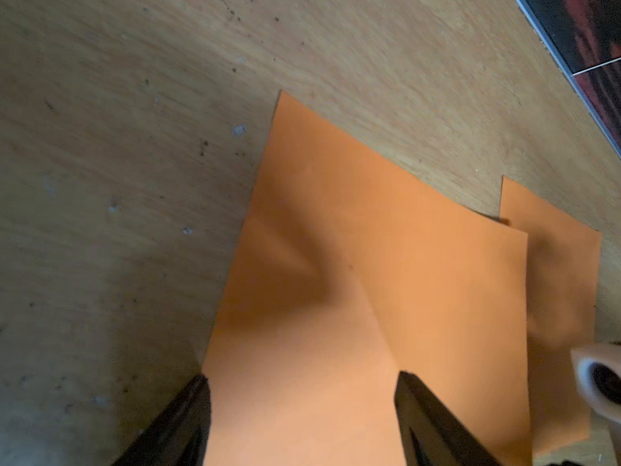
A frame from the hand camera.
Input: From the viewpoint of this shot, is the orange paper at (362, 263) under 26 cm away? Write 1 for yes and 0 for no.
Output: 1
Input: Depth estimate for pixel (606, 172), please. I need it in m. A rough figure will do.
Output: ~0.32 m
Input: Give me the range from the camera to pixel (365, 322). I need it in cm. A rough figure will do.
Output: ~14 cm
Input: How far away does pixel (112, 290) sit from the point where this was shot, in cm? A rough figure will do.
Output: ~9 cm
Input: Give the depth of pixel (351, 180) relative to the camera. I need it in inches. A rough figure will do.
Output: ~5 in
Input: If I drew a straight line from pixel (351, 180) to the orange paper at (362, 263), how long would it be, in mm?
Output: ~39 mm
